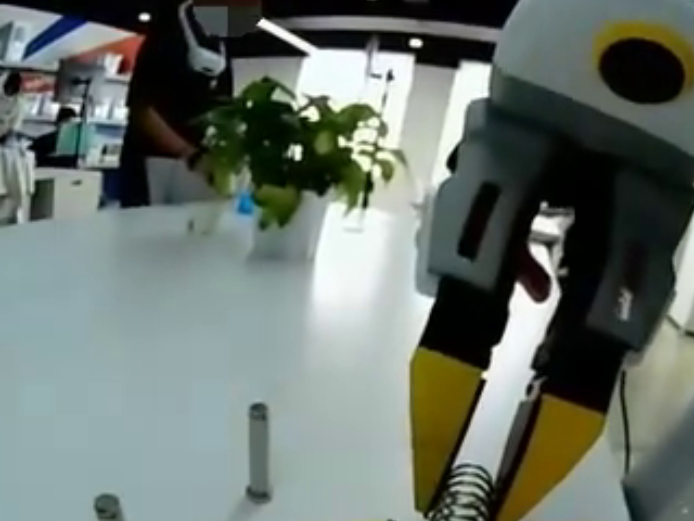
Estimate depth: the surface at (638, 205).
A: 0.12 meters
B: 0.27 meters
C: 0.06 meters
A
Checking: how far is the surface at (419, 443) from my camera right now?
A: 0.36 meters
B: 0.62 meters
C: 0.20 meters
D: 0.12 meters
D
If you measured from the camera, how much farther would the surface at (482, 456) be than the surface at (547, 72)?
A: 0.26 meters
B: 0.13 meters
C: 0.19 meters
C
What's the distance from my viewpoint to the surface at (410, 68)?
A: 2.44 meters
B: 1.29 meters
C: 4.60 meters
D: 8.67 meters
C
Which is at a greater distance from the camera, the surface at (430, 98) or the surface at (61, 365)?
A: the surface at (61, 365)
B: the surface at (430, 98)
B
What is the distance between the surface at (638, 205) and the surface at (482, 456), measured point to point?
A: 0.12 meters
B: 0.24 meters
B
